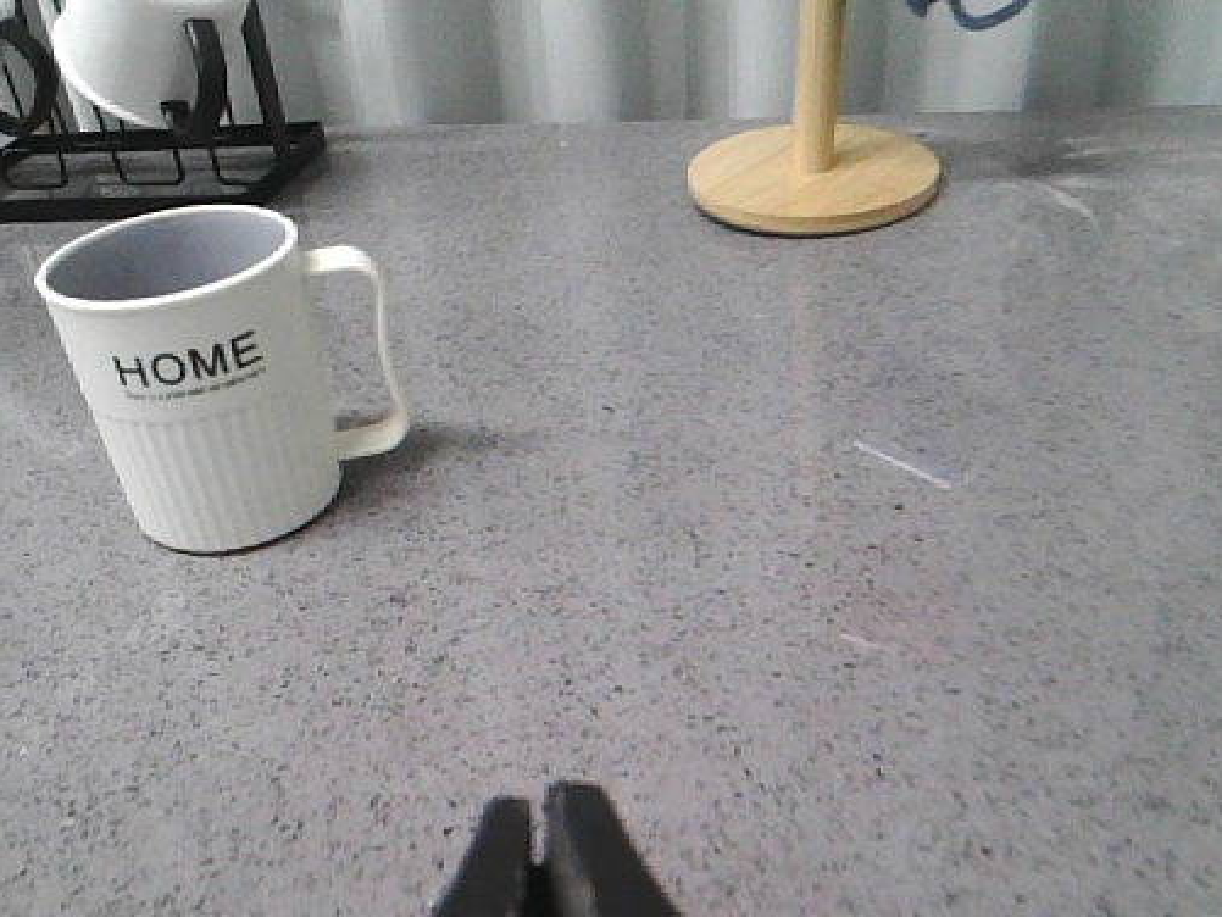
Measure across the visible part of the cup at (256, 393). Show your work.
Physical size ~ 11.5 cm
Edges: (179, 211), (309, 518)
Size in the image = sqrt((309 - 179)**2 + (518 - 211)**2) = 333 px
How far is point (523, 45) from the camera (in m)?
0.768
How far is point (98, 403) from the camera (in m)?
0.390
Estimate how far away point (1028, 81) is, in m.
0.713
